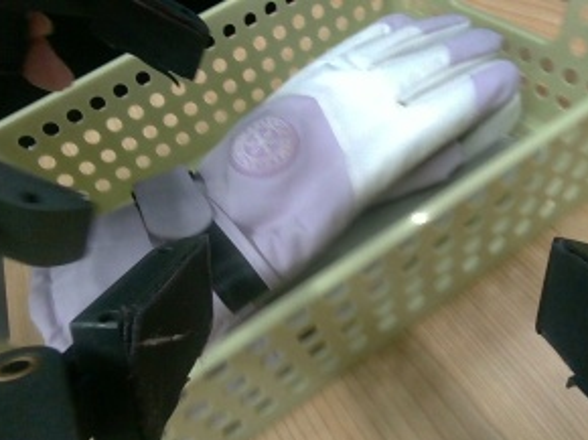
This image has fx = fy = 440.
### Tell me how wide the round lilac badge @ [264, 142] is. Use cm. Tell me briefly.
The true width of the round lilac badge @ [264, 142] is 2.9 centimetres.

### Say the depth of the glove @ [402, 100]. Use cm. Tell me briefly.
The range from the camera to the glove @ [402, 100] is 19.2 centimetres.

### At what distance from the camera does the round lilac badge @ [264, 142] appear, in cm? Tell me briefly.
The camera is separated from the round lilac badge @ [264, 142] by 19.0 centimetres.

